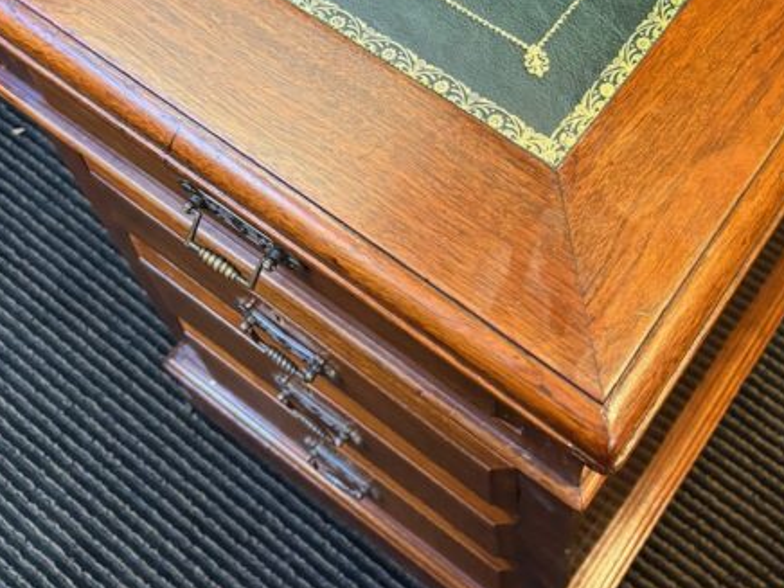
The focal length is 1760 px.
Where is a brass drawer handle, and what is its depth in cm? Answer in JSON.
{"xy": [240, 231], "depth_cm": 111.1}
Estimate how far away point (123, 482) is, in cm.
164.8
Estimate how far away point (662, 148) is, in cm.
94.5
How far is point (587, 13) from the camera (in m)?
0.983
